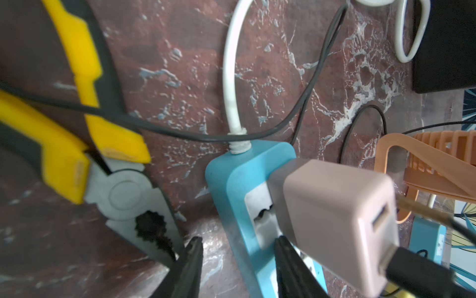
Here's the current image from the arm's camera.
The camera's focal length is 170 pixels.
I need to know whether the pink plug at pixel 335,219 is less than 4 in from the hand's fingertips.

Yes.

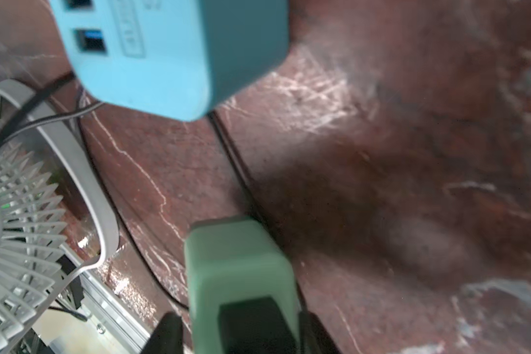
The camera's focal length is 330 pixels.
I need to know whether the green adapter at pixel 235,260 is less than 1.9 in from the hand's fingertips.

Yes.

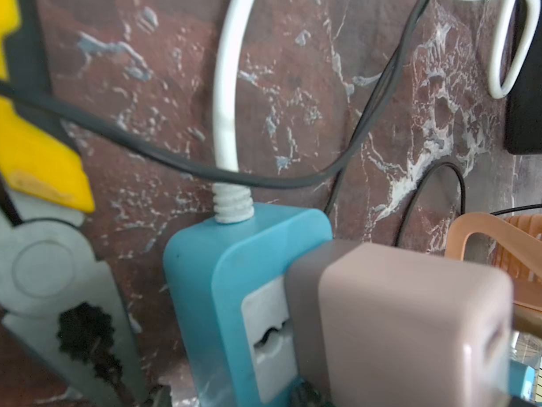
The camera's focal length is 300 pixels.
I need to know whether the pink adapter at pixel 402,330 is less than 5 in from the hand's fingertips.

Yes.

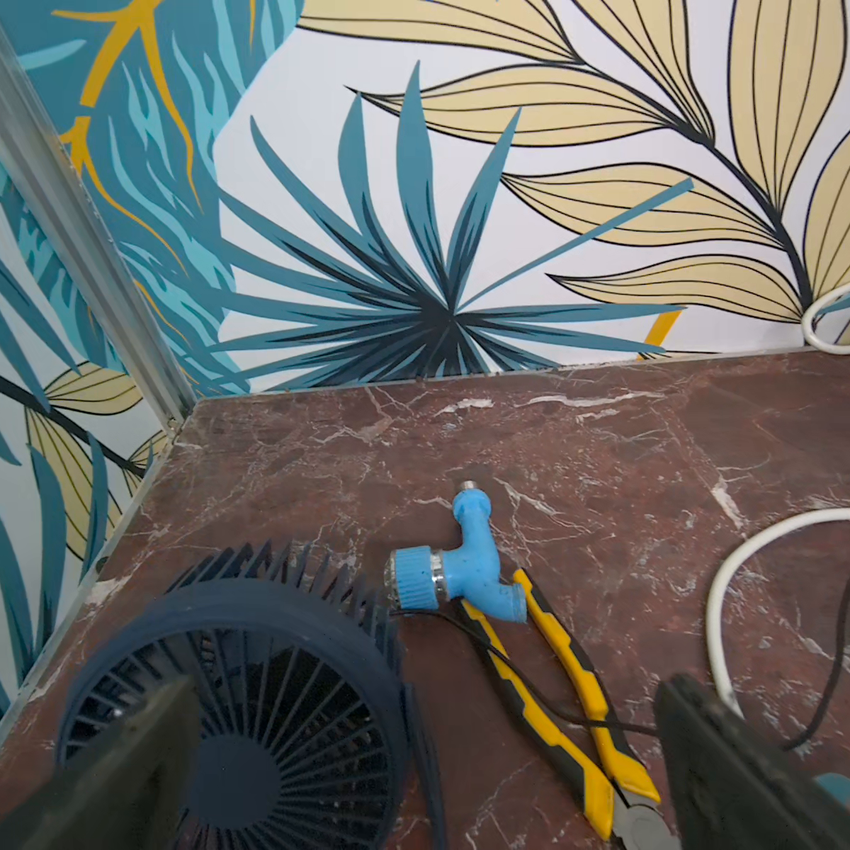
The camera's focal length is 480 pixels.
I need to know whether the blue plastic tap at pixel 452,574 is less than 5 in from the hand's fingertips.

No.

